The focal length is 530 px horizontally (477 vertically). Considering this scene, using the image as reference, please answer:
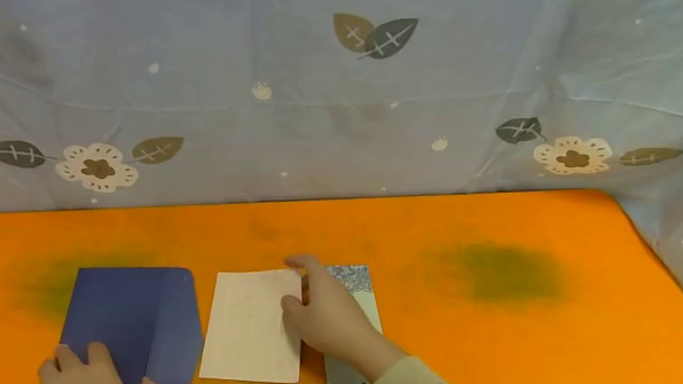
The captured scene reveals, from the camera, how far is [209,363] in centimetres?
54.2

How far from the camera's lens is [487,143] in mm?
723

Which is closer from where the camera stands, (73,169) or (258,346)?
(258,346)

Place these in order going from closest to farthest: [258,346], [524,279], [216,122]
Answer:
[258,346] < [216,122] < [524,279]

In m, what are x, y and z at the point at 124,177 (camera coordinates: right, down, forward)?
(-0.273, -0.021, 0.652)

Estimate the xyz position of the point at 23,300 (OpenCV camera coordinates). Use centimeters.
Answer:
(-36.1, 13.6, 57.0)

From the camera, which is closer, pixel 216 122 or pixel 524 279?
pixel 216 122

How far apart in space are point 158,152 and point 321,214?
23.1 cm

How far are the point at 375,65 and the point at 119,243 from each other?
39.0 cm

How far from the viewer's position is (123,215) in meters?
0.69

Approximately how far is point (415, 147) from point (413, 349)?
0.28m

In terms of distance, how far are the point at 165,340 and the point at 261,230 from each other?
0.20 m

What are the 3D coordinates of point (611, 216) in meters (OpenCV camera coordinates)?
(0.380, 0.039, 0.796)

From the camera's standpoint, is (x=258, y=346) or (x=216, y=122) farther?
(x=216, y=122)

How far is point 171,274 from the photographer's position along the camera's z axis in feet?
2.04

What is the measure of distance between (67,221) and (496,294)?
552 millimetres

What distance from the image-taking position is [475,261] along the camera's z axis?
2.275ft

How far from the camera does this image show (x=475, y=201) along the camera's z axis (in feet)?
2.55

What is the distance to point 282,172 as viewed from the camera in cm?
70.3

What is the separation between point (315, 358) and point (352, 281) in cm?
12.4

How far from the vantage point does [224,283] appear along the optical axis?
2.016 feet

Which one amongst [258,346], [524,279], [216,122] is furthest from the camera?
[524,279]

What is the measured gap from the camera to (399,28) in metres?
0.56
